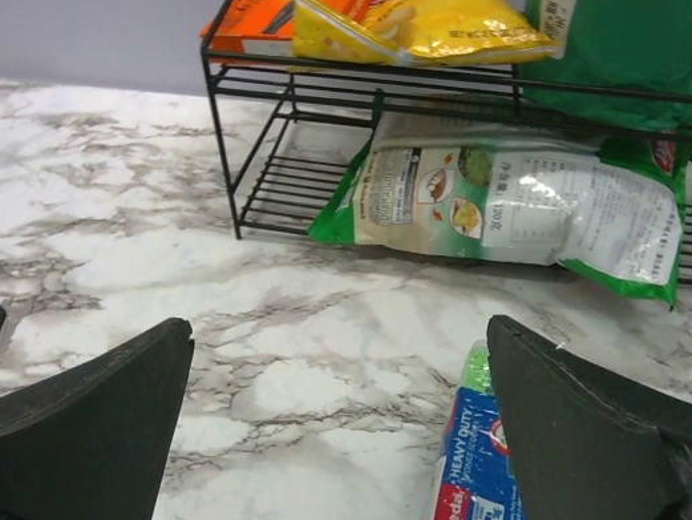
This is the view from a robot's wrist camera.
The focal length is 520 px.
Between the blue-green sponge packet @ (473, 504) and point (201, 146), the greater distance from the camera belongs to point (201, 146).
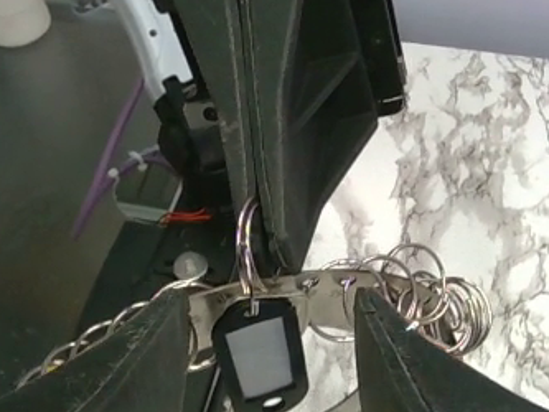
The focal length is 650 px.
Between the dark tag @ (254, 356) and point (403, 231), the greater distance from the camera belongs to point (403, 231).
